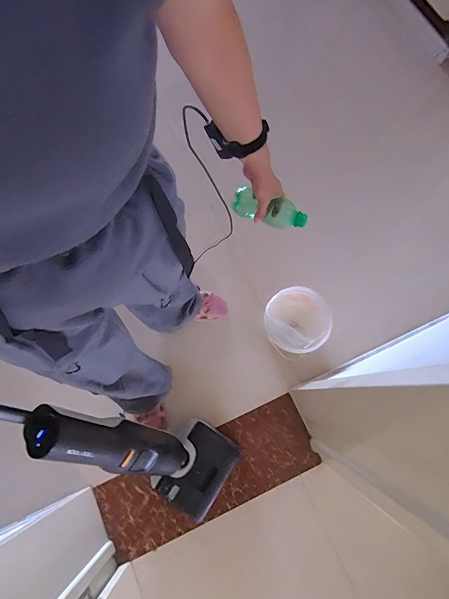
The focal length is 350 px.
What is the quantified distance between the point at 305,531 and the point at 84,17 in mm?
1389

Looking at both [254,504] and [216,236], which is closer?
[254,504]

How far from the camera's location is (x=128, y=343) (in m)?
0.837

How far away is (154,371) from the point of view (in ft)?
3.367

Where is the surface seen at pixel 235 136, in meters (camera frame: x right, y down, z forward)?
(0.016, -0.249, 0.529)

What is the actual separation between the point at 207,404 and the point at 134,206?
969 mm

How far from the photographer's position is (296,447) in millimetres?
1195

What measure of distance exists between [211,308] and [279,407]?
43.6 cm

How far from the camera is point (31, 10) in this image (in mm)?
197

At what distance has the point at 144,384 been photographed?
99.5 centimetres

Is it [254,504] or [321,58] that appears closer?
[254,504]

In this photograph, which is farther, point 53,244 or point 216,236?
point 216,236

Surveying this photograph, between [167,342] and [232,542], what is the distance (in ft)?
2.376

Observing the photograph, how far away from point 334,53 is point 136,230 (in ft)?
6.173

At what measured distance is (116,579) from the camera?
1068 mm

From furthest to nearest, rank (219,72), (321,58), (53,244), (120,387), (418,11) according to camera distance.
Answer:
(321,58) → (418,11) → (120,387) → (219,72) → (53,244)

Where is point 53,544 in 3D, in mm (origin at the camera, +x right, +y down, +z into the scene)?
(-552, 793, 1120)

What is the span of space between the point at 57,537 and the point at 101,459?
62.6 centimetres

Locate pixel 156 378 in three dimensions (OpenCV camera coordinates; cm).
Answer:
(-20.4, 23.9, 104.3)

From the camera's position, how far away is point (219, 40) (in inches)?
14.17

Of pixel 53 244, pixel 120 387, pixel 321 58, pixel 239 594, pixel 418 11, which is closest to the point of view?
pixel 53 244

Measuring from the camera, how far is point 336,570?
1083mm

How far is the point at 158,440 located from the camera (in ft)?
3.181
